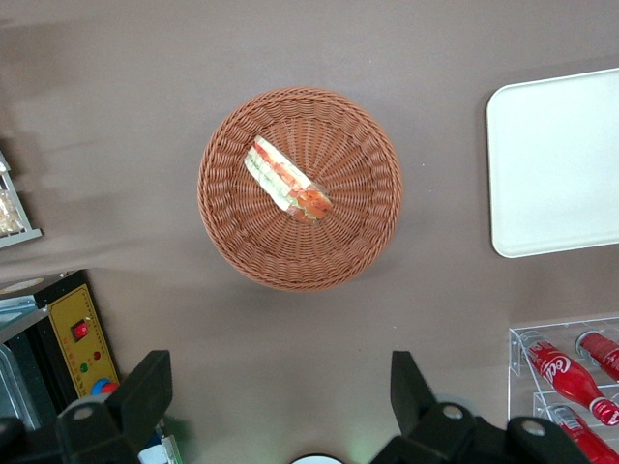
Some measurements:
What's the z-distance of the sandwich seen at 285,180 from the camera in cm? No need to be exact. 48
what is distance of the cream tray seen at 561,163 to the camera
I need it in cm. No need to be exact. 57
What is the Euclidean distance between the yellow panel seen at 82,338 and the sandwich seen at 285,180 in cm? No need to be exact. 41
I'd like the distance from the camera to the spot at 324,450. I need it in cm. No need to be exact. 70
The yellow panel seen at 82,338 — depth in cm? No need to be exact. 58
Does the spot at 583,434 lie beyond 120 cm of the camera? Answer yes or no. no
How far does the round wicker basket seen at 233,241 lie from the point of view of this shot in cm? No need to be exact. 57
